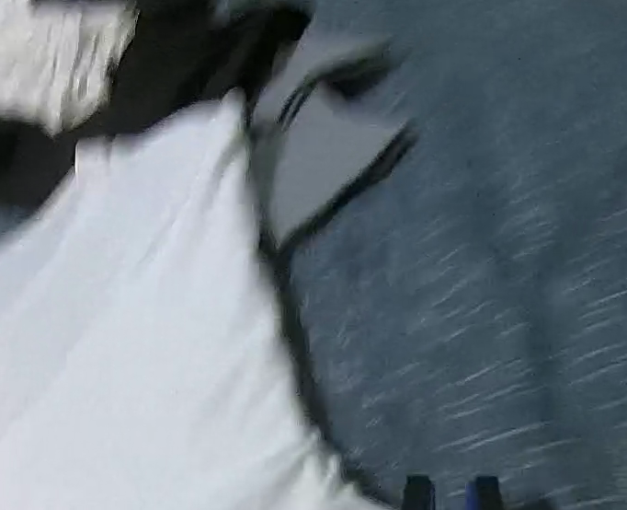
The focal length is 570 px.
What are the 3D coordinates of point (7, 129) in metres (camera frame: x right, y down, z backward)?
(-0.305, -0.131, -0.492)

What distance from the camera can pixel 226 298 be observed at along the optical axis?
7.79 inches

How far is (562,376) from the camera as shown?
140mm

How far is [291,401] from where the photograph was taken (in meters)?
0.160

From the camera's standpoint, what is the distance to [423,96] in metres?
0.263

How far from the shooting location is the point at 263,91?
0.311 m

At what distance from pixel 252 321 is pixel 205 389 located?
2.7cm

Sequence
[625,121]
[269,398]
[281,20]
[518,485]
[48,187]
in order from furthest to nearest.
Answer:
[48,187], [281,20], [625,121], [269,398], [518,485]

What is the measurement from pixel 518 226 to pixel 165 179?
173mm

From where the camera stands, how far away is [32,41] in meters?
0.506

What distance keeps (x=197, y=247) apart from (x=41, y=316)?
0.407 ft

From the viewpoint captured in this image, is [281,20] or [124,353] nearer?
[124,353]

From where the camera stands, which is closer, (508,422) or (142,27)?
(508,422)

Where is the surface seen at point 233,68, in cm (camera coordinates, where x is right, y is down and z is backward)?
(-5.0, -10.8, -31.8)

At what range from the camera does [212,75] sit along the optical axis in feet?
1.093

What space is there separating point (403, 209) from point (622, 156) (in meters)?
0.085

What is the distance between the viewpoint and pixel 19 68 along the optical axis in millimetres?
494

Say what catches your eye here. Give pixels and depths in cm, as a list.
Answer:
- grey folded garment (331,133): 25.6 cm
